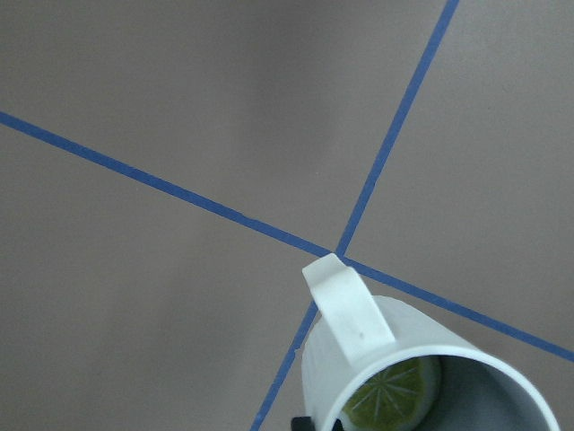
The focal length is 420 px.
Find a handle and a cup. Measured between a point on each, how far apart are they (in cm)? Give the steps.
Handle: pixel (353, 318), depth ≈ 14.6 cm
Cup: pixel (365, 332), depth ≈ 14.2 cm
Offset across the image ≈ 0.5 cm
Depth offset = 14.6 − 14.2 = 0.4 cm
Straight-line distance = √(offset across the image² + depth offset²) = √(0.5² + 0.4²) = 0.6 cm
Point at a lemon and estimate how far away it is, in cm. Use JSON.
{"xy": [397, 397], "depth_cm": 20.7}
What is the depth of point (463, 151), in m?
0.39
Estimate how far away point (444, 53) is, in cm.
37.5
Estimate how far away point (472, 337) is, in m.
0.43
